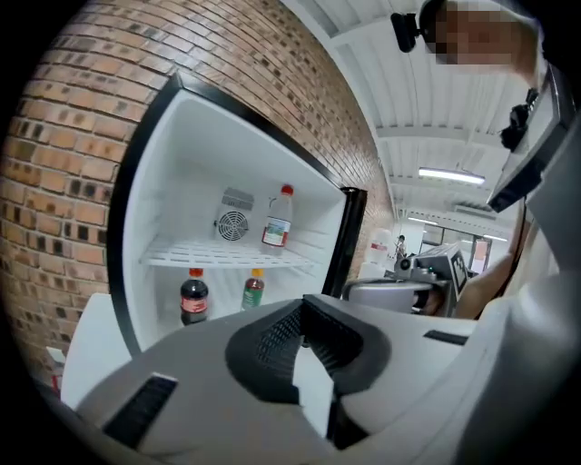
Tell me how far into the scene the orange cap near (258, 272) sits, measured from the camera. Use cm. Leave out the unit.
34.7
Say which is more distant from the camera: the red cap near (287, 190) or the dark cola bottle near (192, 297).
red cap
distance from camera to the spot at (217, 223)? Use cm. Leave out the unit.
31.8
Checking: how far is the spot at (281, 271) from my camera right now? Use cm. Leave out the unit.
44.0
